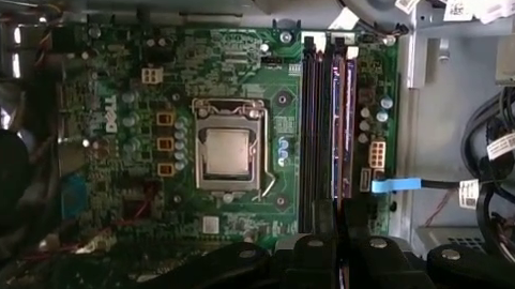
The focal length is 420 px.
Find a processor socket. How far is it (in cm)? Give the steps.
Position in the image: (230, 124)
Edges: (230, 100), (230, 191)
Size in the image = 191 - 100 = 91 px
Actual size ~ 6.6 cm
Distance = focal length * actual size / size in the image = 420 * 6.6 / 91 = 30.5 cm
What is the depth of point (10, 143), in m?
0.210
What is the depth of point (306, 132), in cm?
29.8
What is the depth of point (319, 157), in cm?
29.9
